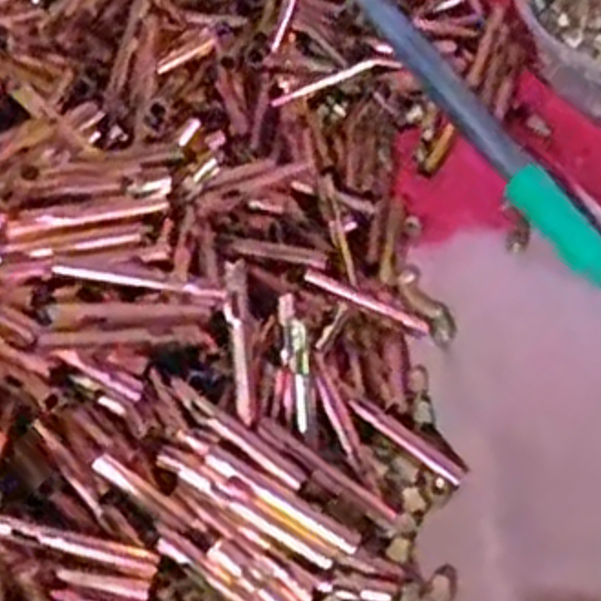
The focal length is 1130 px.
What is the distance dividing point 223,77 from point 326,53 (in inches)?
3.20

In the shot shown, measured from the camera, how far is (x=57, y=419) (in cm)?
55.4

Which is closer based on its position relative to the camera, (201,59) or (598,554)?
(598,554)

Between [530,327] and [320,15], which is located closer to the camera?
[530,327]

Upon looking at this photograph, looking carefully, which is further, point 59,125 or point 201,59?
point 201,59

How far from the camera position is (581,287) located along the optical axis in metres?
0.653

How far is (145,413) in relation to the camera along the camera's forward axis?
546 mm

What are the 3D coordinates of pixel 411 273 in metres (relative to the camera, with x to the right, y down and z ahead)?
(0.068, -0.017, 0.684)

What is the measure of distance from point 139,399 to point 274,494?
7.8 centimetres

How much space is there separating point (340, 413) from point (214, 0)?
0.332m

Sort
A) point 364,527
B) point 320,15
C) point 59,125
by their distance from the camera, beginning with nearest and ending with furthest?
point 364,527, point 59,125, point 320,15

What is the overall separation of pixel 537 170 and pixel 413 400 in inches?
6.41

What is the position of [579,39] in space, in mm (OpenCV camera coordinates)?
(176, -165, 692)

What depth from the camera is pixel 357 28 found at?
77.4 centimetres

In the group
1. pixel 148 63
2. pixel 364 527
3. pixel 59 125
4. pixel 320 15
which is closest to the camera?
pixel 364 527

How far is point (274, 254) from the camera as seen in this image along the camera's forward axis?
24.95 inches

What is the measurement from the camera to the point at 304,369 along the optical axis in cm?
58.2

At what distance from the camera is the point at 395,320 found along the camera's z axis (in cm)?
64.0

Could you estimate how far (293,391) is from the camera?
57.9 centimetres

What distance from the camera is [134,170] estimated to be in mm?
623

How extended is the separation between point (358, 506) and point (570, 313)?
0.604 feet

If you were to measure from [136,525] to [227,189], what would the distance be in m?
0.191

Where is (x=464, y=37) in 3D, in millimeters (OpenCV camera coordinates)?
(119, -191, 802)
